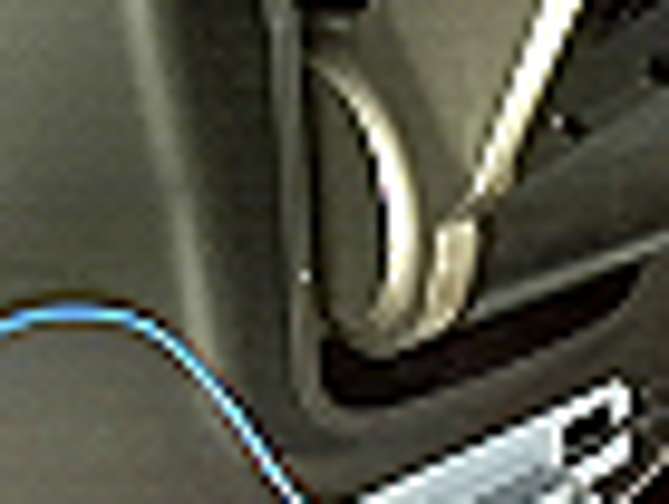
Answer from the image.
Along the camera's viewing axis, the spot at pixel (547, 411) is 46cm out.
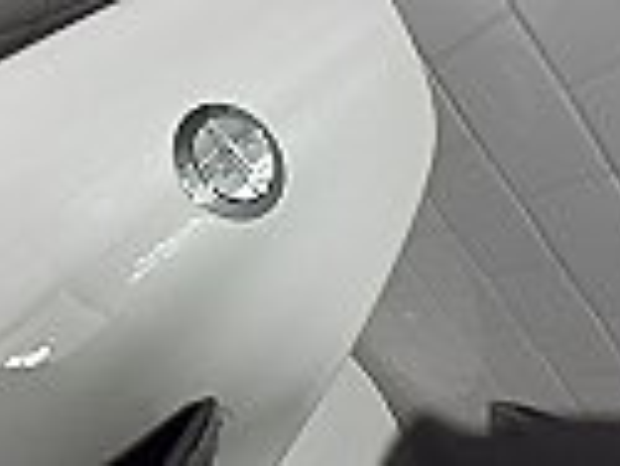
Along the camera's viewing axis, the spot at pixel (101, 146) is 18cm out.
